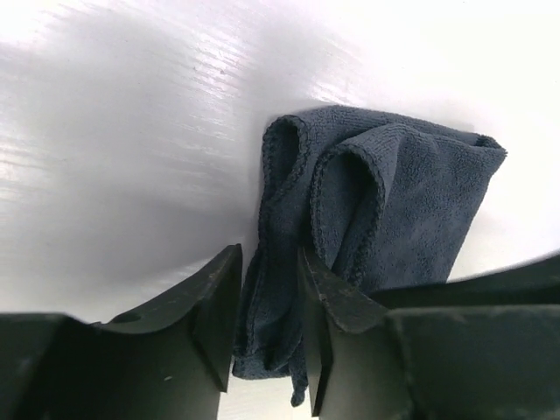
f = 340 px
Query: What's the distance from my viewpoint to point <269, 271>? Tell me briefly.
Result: Roughly 15.2 cm from the viewpoint.
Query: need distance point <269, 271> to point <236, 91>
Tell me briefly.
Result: Close to 7.6 cm.
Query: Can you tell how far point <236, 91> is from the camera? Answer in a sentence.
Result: The camera is 13.0 cm from point <236, 91>.
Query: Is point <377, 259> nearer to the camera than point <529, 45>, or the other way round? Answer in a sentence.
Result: Point <377, 259> is nearer.
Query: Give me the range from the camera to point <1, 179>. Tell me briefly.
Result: Depth: 10.6 cm.
